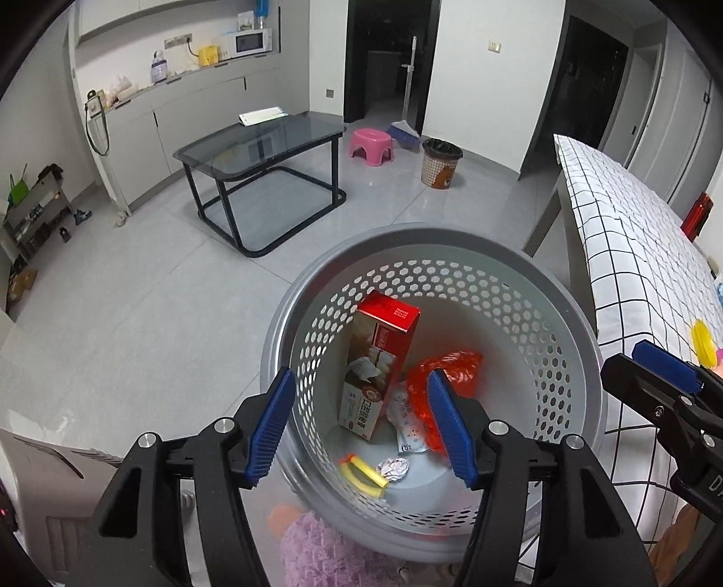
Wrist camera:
Q1. Say the depth of the yellow dart near (370, 472). Use millimeters. Just the number.
A1. 319

Q2. Say whether the basket near (583, 343) sits closer to the lens than the red box near (380, 361) does.
A2. yes

Q3. Does point (380, 294) or point (338, 200) sit farther from the camera?
A3. point (338, 200)

